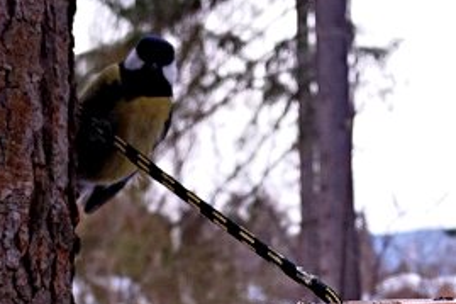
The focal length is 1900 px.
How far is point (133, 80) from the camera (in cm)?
201.7
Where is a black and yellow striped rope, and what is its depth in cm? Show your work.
Location: (226, 223)
Opposite edges: (97, 124), (339, 303)
Span in pixels = √((339 − 97)² + (303 − 124)²) = 301 px
True span ≈ 23.2 cm
Distance = focal length × true span ÷ span in pixels = 1900 × 23.2 ÷ 301 = 146.4 cm
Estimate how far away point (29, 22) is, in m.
1.482
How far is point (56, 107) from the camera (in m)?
1.496
